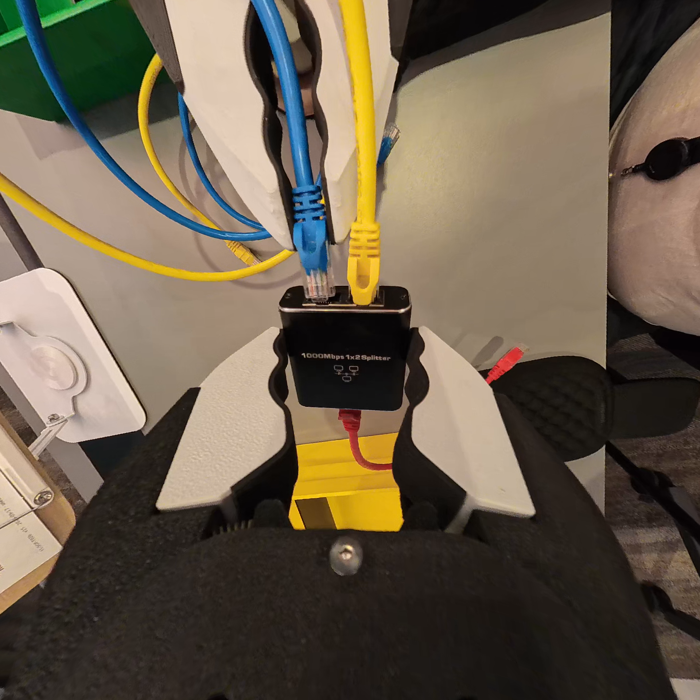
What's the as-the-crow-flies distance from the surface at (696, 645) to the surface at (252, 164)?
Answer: 107.0 inches
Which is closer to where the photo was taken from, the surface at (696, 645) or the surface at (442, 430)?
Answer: the surface at (442, 430)
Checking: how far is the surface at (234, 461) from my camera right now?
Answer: 2.7 inches
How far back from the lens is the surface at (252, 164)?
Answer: 3.7 inches
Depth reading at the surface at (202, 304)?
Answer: 13.1 inches
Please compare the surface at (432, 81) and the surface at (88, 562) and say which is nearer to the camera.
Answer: the surface at (88, 562)
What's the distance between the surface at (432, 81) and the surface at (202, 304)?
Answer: 12.0 inches
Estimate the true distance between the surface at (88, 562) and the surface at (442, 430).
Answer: 3.0 inches
